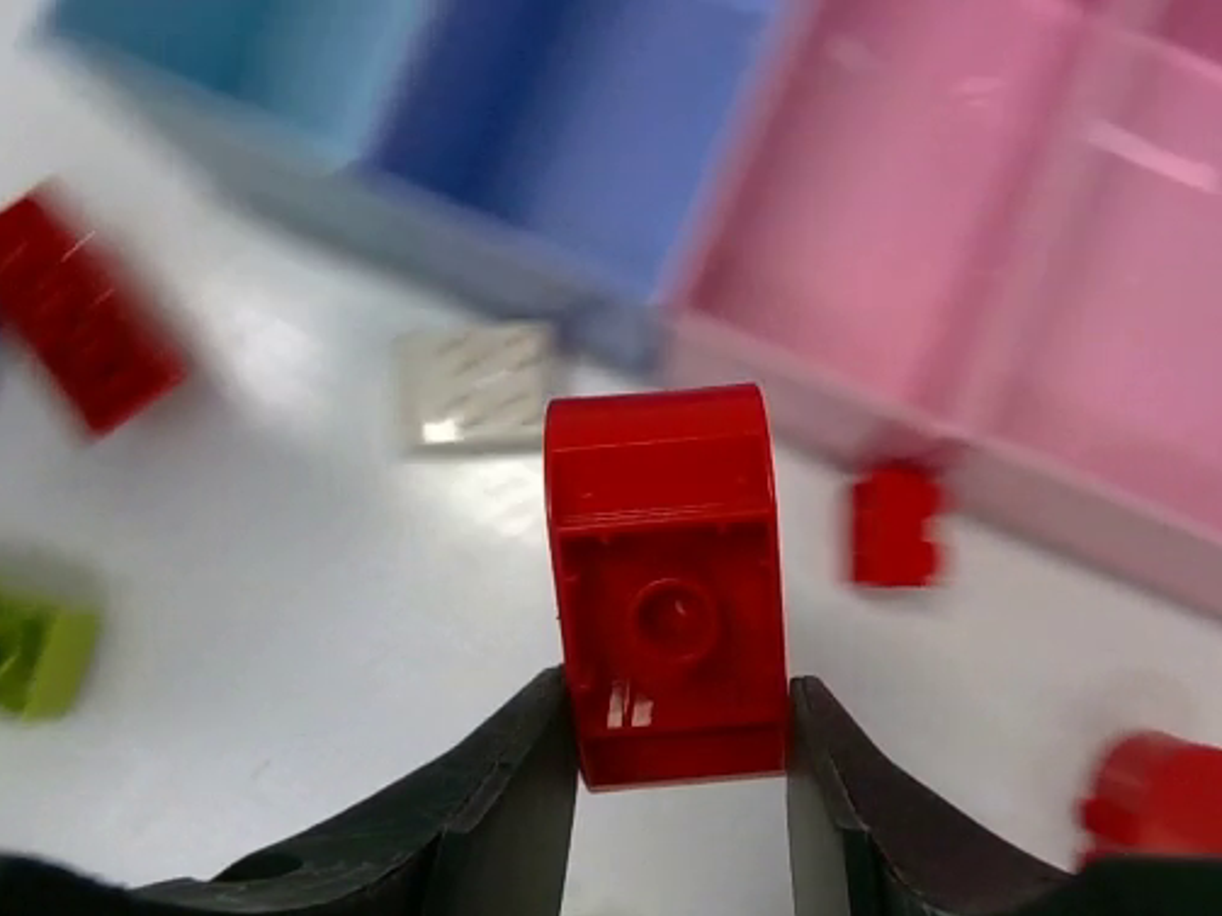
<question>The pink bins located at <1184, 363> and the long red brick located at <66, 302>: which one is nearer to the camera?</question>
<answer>The long red brick</answer>
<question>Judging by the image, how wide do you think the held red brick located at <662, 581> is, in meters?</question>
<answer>0.031 meters</answer>
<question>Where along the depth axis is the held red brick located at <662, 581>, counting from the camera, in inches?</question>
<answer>5.1 inches</answer>
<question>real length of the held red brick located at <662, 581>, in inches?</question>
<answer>2.2 inches</answer>
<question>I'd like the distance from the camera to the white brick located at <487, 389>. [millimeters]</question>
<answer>261 millimeters</answer>
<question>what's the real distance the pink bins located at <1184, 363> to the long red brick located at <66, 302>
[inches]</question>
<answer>12.6 inches</answer>
